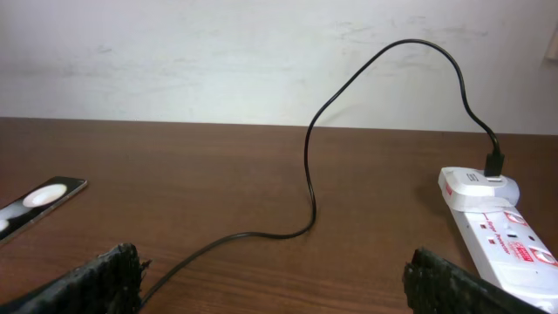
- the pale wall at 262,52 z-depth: 0.573 metres
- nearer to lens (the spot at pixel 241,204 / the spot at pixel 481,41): the spot at pixel 241,204
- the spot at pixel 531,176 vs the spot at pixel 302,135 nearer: the spot at pixel 531,176
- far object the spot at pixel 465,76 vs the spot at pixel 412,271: the spot at pixel 465,76
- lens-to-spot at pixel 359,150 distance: 0.519 metres
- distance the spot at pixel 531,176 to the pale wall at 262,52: 0.500 metres
